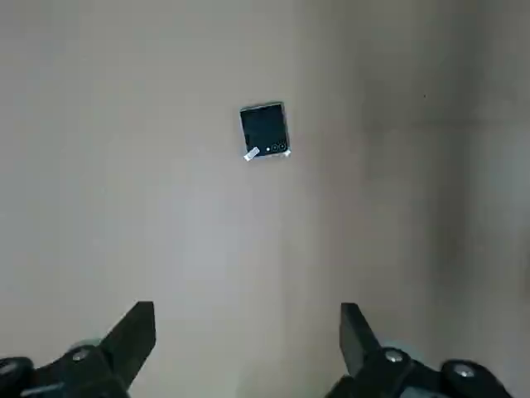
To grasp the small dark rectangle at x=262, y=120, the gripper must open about 7.3 centimeters.
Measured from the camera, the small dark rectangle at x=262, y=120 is 55.1 centimeters away.
